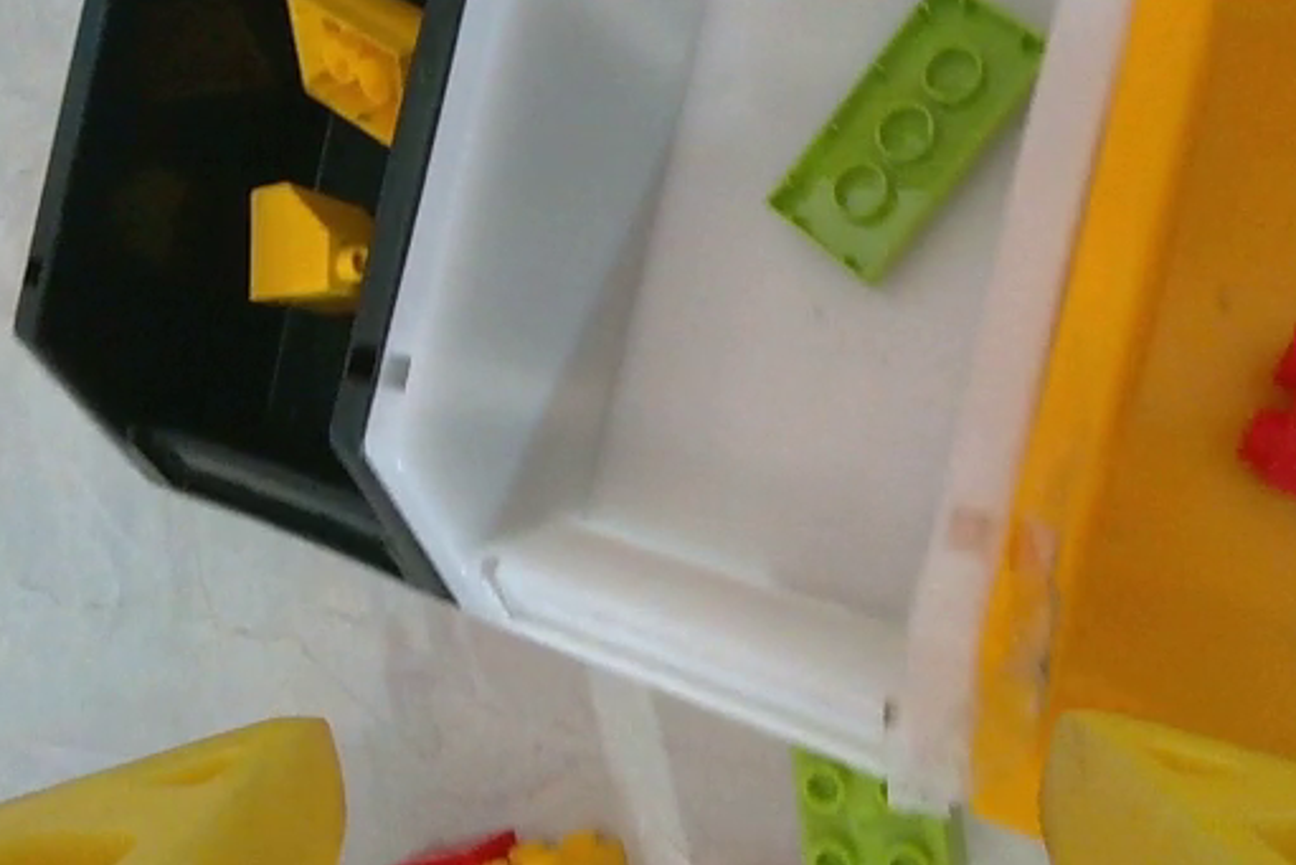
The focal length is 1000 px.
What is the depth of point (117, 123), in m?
0.253
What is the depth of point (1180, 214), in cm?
20.5
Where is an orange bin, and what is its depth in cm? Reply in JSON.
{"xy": [1244, 161], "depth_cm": 20.1}
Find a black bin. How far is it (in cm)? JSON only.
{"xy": [153, 107], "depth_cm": 26.0}
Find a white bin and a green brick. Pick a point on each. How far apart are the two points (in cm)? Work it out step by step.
White bin: pixel (533, 211), depth ~ 21.3 cm
Green brick: pixel (888, 833), depth ~ 20.7 cm
Gap in the image plane ~ 15.0 cm
Depth gap = 21.3 - 20.7 = 0.6 cm
Straight-line distance = sqrt(gap in the image plane**2 + depth gap**2) = sqrt(15.0**2 + 0.6**2) = 15.0 cm
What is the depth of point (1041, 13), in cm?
21.7
